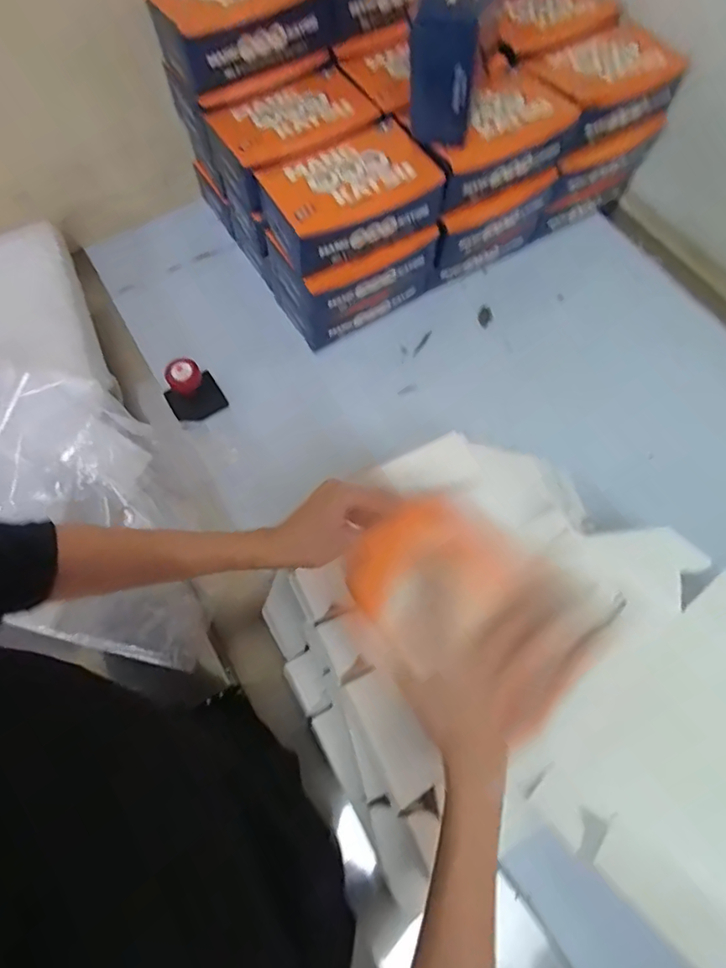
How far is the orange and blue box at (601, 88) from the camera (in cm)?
62.8
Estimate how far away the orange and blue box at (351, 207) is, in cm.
56.9
